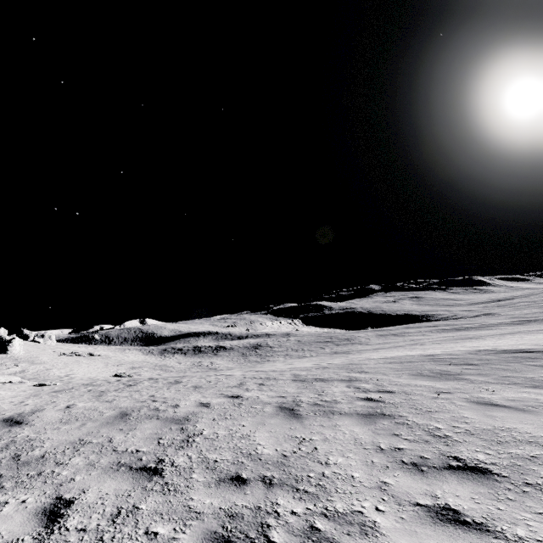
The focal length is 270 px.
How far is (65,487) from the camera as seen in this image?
3562 millimetres

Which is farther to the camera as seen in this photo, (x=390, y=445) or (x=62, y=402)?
(x=62, y=402)

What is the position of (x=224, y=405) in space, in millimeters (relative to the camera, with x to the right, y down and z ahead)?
(-1188, 3392, 6848)

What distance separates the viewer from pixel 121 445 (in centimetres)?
480

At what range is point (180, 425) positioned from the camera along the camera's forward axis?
5.63 metres

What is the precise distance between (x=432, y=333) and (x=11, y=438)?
60.2m

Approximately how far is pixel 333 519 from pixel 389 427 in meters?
2.61

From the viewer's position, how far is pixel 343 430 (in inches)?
187

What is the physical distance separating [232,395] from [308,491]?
5.37 metres

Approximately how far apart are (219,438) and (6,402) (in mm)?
8784

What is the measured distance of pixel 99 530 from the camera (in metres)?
2.63

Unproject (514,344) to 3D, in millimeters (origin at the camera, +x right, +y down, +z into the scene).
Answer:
(13905, 4198, 15531)

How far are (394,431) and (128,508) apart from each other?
12.9 feet

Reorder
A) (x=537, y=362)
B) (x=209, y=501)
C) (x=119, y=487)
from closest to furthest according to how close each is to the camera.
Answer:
(x=209, y=501)
(x=119, y=487)
(x=537, y=362)

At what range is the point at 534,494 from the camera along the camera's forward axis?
270 centimetres

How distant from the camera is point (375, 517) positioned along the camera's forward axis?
256 cm

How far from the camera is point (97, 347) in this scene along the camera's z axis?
6644 centimetres

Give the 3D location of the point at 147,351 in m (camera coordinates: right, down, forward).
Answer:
(-29.16, 18.81, 63.69)

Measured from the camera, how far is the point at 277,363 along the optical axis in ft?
108

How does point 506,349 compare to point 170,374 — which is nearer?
point 506,349

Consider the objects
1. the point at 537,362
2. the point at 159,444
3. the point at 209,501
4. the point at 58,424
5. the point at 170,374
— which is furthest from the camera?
the point at 170,374

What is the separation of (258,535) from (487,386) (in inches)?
301

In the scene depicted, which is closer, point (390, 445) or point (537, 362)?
point (390, 445)
